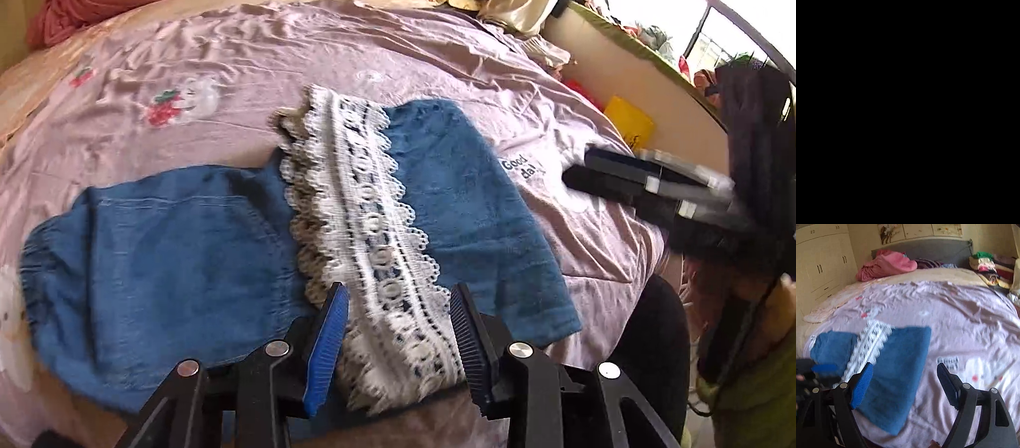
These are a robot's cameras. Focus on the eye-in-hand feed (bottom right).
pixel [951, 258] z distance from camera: 1427 millimeters
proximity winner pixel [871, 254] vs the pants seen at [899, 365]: the pants seen at [899, 365]
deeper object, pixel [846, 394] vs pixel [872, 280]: pixel [872, 280]
